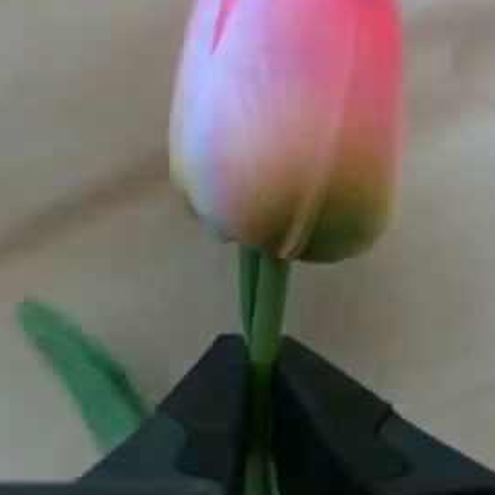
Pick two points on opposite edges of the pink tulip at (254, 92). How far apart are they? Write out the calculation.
Actual size ~ 3.1 cm
Edges: (175, 92), (401, 92)
Apparent size = 401 - 175 = 226 px
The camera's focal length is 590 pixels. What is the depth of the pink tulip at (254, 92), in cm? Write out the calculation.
Depth = focal length * actual size / apparent size = 590 * 3.1 / 226 = 8.1 cm
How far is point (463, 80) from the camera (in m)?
0.11
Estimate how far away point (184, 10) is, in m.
0.11
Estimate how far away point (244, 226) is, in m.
0.08
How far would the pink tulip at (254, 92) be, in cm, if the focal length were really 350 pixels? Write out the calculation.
Depth = focal length * actual size / apparent size = 350 * 3.1 / 226 = 4.8 cm
